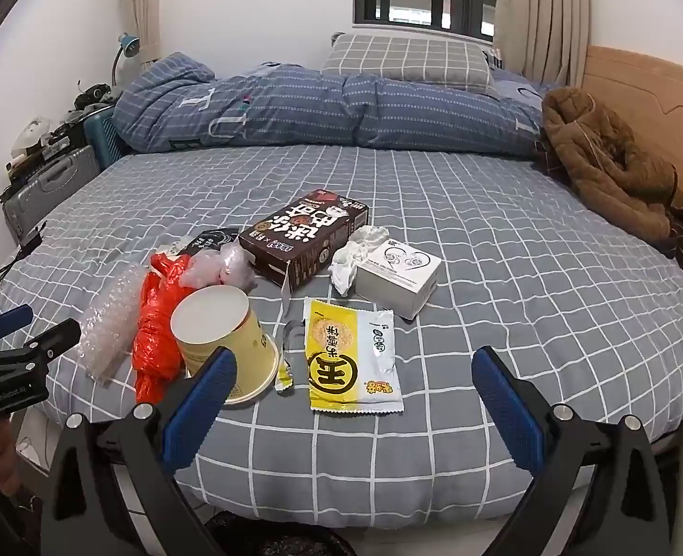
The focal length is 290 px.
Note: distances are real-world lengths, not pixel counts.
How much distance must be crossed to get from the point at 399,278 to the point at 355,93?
0.665 meters

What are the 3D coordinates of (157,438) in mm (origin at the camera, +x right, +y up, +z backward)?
(-49, -43, -57)

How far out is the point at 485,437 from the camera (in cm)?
18.9

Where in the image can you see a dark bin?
(280, 551)

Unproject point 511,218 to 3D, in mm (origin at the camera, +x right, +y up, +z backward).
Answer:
(305, 107, -448)

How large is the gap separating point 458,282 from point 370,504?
0.265 metres

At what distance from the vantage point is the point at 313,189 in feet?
1.791

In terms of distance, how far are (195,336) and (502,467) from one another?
0.257m

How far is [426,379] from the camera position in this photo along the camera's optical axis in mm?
233

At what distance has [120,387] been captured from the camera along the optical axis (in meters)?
0.211

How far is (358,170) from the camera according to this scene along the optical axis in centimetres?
64.7

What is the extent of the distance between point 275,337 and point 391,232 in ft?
0.758

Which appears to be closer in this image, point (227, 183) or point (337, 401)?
point (337, 401)

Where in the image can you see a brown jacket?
(608, 162)

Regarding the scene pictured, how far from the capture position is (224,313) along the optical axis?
0.198 metres

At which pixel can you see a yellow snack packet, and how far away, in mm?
(350, 354), 241 mm

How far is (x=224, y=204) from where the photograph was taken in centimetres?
50.1

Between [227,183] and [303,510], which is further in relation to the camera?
[227,183]

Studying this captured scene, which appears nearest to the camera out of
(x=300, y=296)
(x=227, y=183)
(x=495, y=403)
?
(x=495, y=403)

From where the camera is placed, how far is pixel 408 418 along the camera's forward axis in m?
0.208
